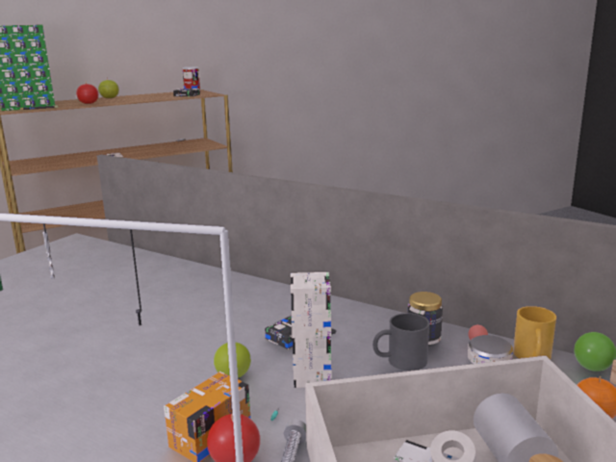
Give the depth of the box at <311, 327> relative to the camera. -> Close to 109.0 cm.
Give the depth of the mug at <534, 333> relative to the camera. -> Close to 117.4 cm.
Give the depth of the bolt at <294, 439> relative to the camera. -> Close to 94.9 cm.
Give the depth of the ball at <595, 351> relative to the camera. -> Close to 112.9 cm.
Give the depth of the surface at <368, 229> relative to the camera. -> Close to 155.4 cm.
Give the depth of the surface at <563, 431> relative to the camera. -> Close to 93.9 cm.
